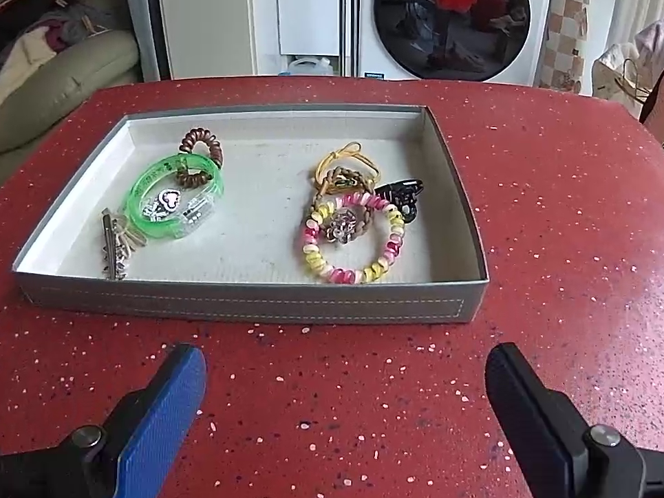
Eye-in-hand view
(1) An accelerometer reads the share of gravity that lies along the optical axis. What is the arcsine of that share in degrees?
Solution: Roughly 44°
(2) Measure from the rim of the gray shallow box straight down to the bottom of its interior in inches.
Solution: Roughly 1.3 inches
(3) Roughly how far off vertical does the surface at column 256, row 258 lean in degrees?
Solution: Roughly 89°
